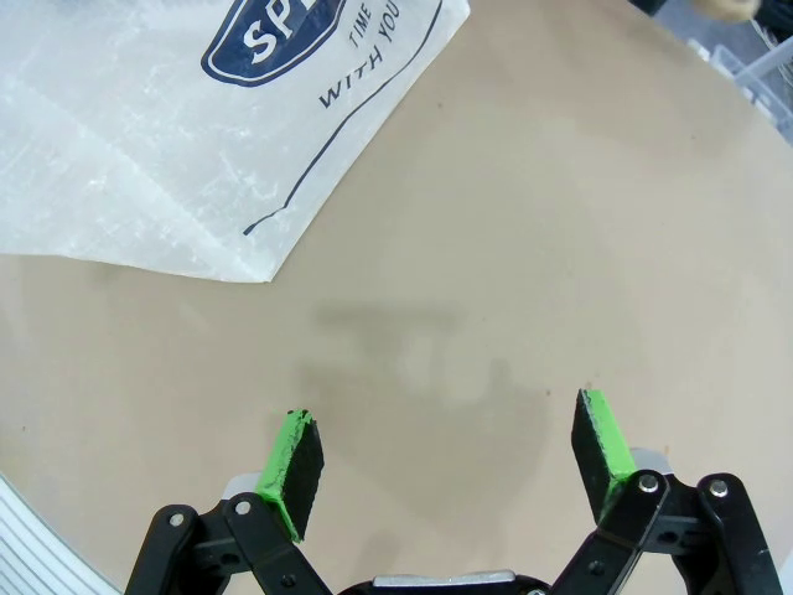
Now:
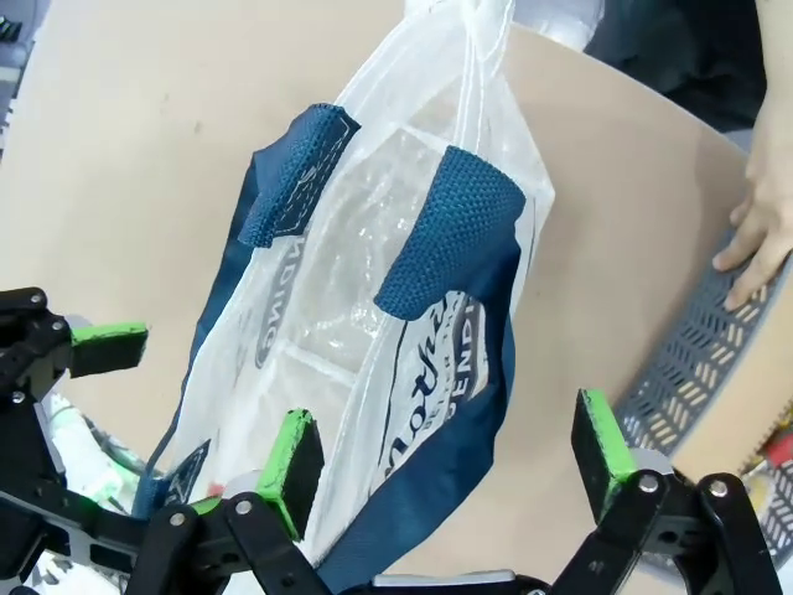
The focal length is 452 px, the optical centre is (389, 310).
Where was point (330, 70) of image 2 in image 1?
out of view
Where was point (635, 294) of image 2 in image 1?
[569, 121]
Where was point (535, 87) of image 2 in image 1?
out of view
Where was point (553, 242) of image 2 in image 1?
[472, 54]
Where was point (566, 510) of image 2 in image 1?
[469, 425]
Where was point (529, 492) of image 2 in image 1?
[408, 381]
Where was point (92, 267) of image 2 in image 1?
out of view
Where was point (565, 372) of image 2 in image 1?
[476, 192]
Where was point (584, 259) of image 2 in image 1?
[507, 75]
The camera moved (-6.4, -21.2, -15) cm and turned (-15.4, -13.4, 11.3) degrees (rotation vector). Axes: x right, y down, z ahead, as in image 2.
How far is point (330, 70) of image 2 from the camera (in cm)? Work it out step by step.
Match in image 1: out of view, so can't triangulate
Depth by eye: about 38.9 cm
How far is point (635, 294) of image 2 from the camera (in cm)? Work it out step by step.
Match in image 1: (569, 121)
Lens distortion: too large to triangulate
Depth by eye: about 35.0 cm
